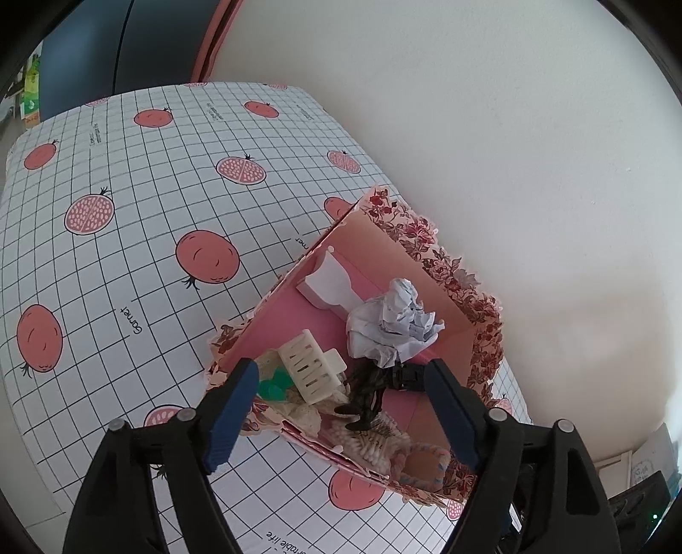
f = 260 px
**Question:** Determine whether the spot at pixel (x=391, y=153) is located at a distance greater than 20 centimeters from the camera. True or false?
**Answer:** true

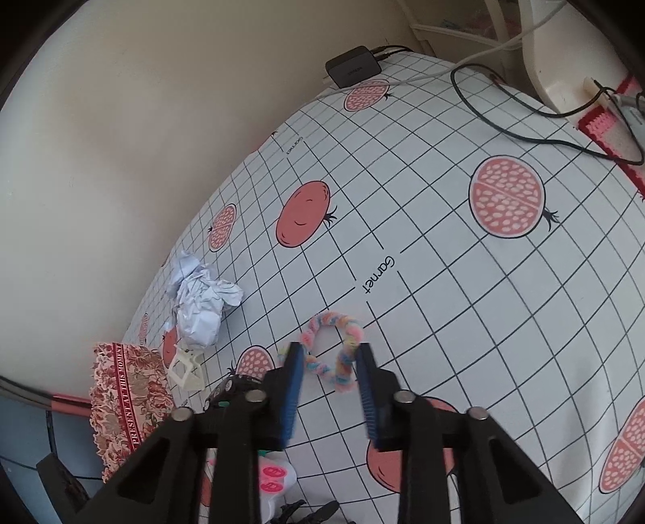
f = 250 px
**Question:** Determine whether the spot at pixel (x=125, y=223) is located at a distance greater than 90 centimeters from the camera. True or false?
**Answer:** false

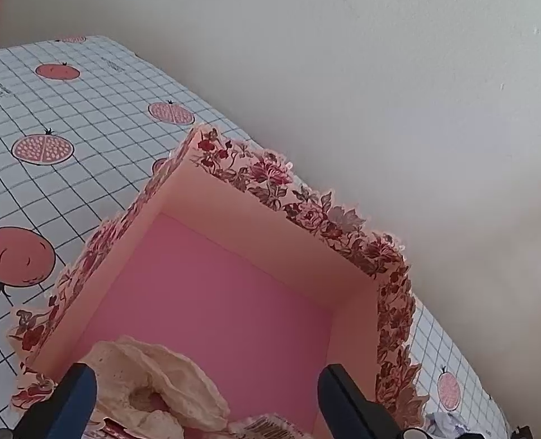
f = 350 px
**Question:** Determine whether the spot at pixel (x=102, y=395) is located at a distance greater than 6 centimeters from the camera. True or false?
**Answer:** true

